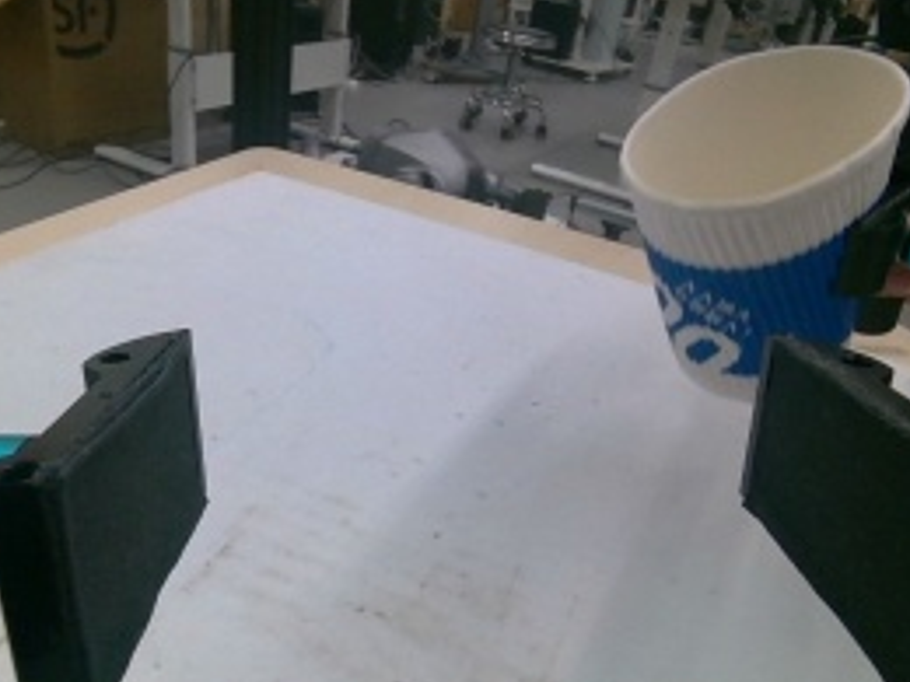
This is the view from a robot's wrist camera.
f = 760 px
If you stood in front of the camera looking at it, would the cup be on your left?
Yes
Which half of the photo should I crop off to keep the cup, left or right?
Left
